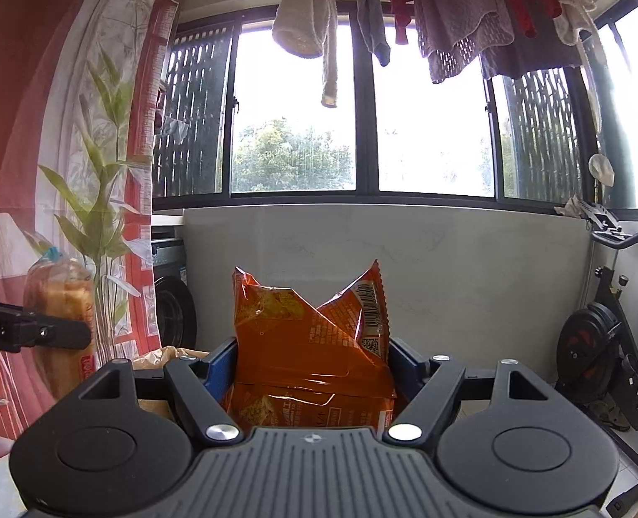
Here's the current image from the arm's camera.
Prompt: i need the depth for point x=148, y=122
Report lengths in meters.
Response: 0.727m

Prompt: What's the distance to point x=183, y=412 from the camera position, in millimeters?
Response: 63mm

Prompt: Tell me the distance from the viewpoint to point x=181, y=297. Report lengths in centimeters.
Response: 130.1cm

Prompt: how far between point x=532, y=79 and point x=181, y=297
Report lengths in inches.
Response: 97.0in

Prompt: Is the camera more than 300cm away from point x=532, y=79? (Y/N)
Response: N

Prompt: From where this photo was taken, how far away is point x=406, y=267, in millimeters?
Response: 1400mm

